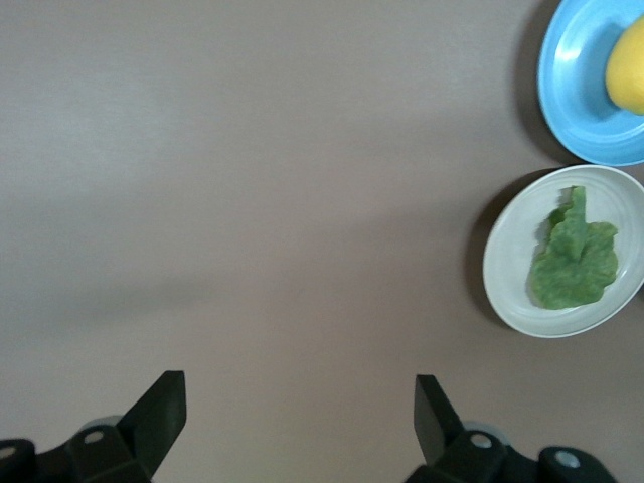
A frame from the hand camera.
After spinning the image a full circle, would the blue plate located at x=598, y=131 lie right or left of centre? Right
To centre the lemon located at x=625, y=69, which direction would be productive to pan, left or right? Right
